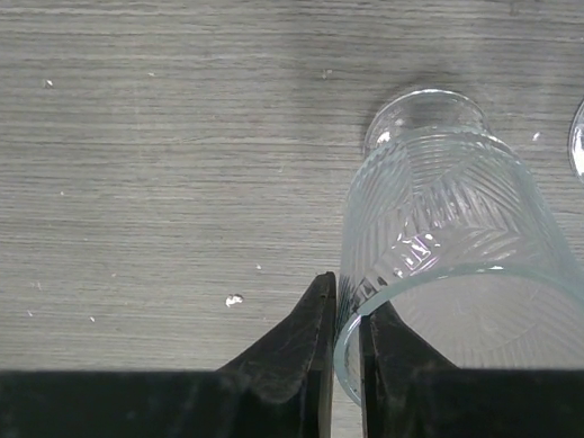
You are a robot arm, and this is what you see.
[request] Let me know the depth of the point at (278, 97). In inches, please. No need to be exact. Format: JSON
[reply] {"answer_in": 8}
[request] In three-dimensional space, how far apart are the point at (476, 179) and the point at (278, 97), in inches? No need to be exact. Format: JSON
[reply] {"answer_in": 4}
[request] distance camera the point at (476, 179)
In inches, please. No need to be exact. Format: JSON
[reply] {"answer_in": 5}
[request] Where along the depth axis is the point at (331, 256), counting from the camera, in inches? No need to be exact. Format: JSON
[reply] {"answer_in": 10}
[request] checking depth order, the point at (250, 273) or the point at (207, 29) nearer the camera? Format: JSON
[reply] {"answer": "point at (207, 29)"}
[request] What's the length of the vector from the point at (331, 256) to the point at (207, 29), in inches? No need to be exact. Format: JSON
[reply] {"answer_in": 5}
